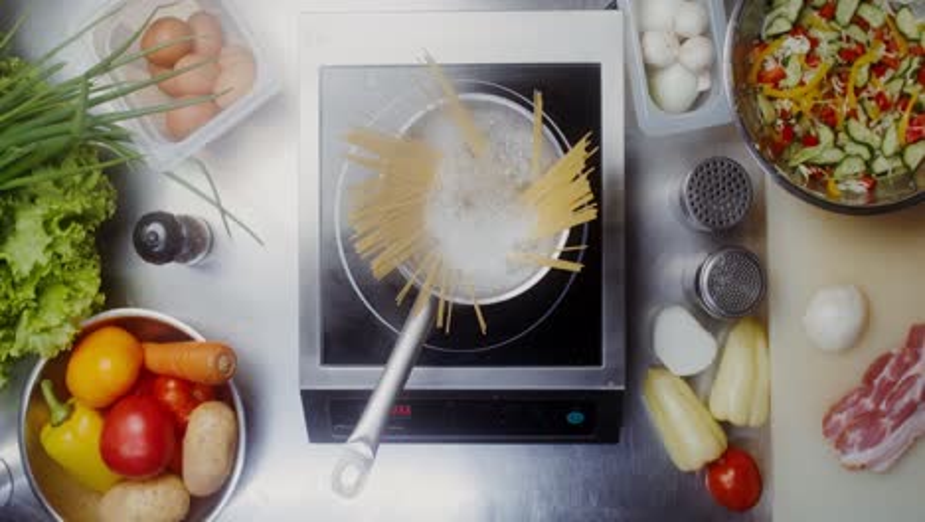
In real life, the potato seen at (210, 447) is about 0.1 metres long.
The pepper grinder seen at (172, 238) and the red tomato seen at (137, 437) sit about 0.2 metres from each other.
